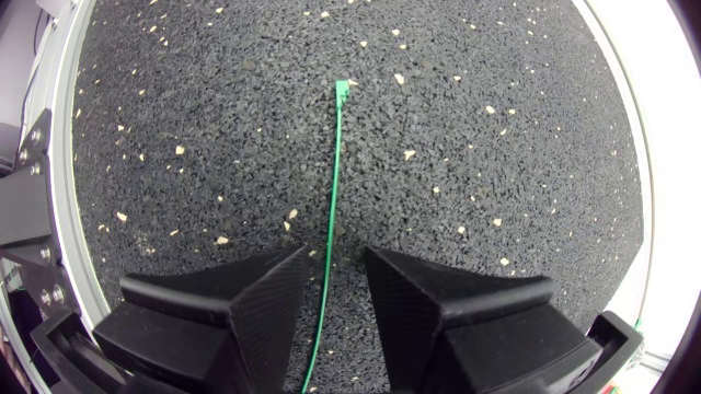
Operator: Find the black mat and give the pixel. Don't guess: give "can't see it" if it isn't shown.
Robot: (220,131)
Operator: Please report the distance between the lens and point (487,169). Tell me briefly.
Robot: 123mm or so.
